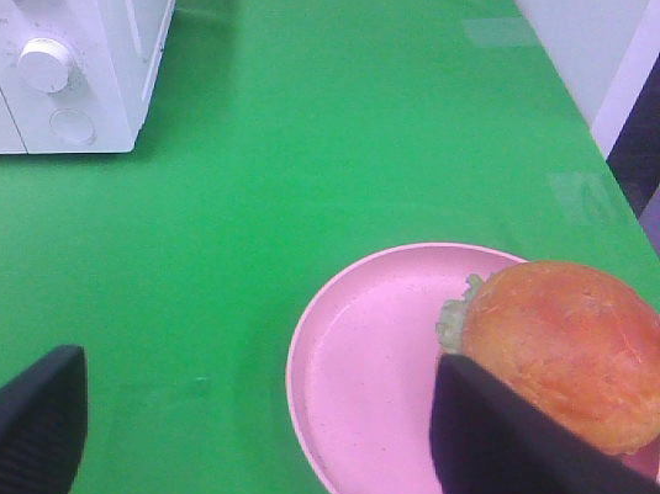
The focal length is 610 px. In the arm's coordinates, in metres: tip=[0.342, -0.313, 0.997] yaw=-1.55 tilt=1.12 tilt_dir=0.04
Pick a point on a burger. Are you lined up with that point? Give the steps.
Burger: at (568, 348)
Going straight down, the gripper lands: below the picture
Offset right in the picture ≈ 0.118 m
Offset up in the picture ≈ 0.074 m
Picture right, in the arm's axes = (cos(yaw), sin(yaw)) = (cos(-1.55), sin(-1.55)) = (0.021, -1.000)
Picture up, in the arm's axes = (-sin(yaw), cos(yaw)) = (1.000, 0.021)
Move = offset right × picture right + offset up × picture up = 0.118 × (0.021, -1.000) + 0.074 × (1.000, 0.021) = (0.076, -0.116) m
New position = tip + move = (0.342, -0.313) + (0.076, -0.116) = (0.418, -0.429) m
Distance to move = √(0.076² + (-0.116)²) = 0.139 m
Lined up (within 0.02 m)? 0.139 ≥ 0.02, so no
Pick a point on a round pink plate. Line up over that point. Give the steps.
Round pink plate: at (383, 380)
Going straight down, the gripper lands: below the picture
Offset right in the picture ≈ 0.060 m
Offset up in the picture ≈ 0.113 m
Picture right, in the arm's axes = (cos(yaw), sin(yaw)) = (cos(-1.55), sin(-1.55)) = (0.021, -1.000)
Picture up, in the arm's axes = (-sin(yaw), cos(yaw)) = (1.000, 0.021)
Move = offset right × picture right + offset up × picture up = 0.060 × (0.021, -1.000) + 0.113 × (1.000, 0.021) = (0.114, -0.058) m
New position = tip + move = (0.342, -0.313) + (0.114, -0.058) = (0.456, -0.371) m
Distance to move = √(0.114² + (-0.058)²) = 0.128 m
Lined up before moving (within 0.02 m)? 0.128 ≥ 0.02, so no
